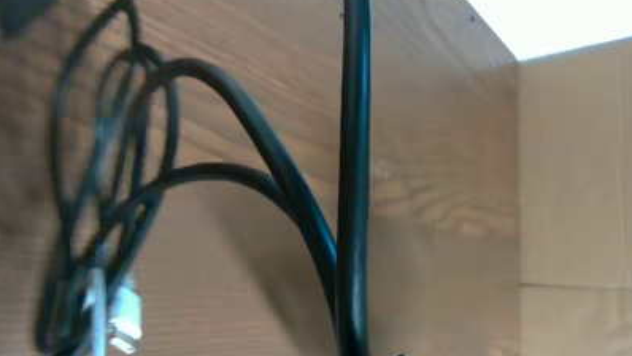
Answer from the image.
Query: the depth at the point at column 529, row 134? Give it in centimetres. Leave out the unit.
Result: 91.6
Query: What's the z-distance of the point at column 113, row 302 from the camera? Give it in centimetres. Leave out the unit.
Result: 28.6
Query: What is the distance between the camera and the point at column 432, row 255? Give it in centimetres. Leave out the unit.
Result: 62.2
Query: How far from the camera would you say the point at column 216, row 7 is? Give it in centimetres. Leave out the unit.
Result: 37.8
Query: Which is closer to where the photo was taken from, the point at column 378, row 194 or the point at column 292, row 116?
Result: point at column 292, row 116
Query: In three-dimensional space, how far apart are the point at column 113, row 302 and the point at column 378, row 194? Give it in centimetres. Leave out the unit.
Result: 30.6
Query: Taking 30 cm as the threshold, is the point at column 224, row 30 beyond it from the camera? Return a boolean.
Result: true
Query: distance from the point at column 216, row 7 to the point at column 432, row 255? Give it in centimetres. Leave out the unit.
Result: 39.0
